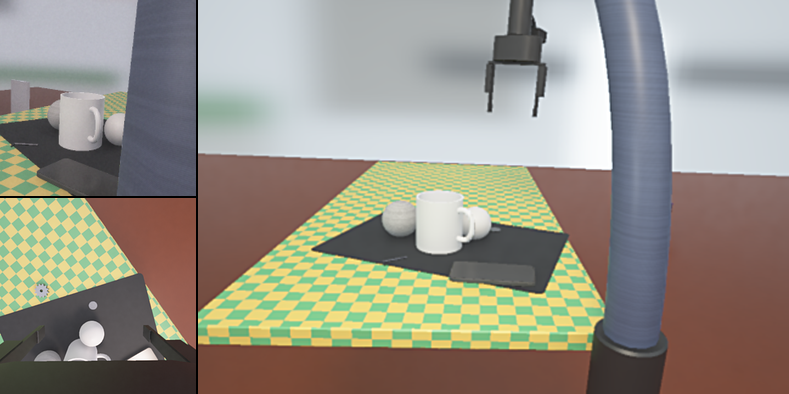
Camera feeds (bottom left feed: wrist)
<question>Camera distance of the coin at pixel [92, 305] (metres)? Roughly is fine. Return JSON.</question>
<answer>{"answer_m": 0.41}</answer>
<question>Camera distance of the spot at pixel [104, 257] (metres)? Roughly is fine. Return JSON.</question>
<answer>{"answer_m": 0.39}</answer>
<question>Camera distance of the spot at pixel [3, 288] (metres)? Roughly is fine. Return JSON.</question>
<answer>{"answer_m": 0.40}</answer>
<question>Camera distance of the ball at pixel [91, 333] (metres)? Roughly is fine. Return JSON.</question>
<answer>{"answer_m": 0.35}</answer>
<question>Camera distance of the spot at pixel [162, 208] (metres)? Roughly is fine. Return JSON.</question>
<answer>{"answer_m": 1.02}</answer>
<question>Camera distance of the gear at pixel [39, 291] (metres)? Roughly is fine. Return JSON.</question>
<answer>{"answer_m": 0.39}</answer>
